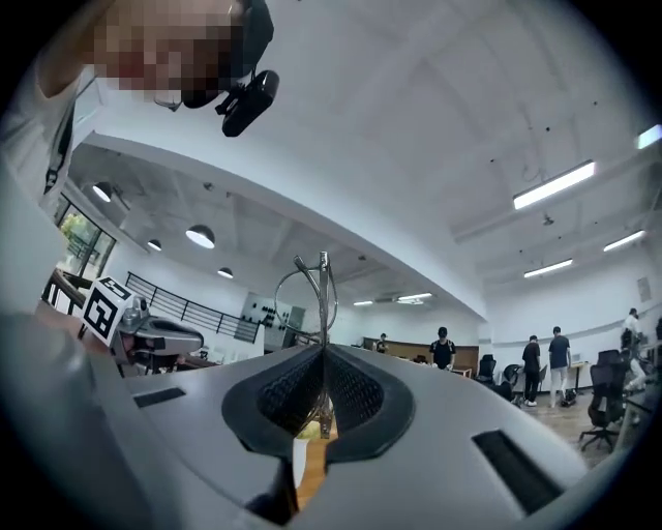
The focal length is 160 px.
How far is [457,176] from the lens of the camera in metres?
1.804

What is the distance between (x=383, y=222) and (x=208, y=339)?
23.363 ft

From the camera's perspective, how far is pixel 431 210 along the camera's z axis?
7.915 feet

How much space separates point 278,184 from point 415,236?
5.495 ft

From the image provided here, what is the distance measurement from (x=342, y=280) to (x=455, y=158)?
15.718 feet

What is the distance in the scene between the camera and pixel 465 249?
2894 millimetres

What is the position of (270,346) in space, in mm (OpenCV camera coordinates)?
(-2818, 3901, 6750)

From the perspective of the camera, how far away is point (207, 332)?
4971 mm

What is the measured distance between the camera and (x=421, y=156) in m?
1.782

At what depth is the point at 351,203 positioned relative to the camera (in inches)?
54.97

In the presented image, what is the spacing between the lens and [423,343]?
14.916 ft

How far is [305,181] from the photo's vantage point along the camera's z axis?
1.205 meters

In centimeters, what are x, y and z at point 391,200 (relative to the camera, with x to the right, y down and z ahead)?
(76.3, -79.3, 177.7)

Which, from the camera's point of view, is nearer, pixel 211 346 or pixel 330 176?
pixel 330 176

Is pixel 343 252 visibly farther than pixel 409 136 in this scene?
Yes

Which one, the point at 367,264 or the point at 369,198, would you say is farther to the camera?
the point at 367,264

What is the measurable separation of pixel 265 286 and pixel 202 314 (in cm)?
282.9

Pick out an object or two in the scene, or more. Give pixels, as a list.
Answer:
- glasses (316,282)
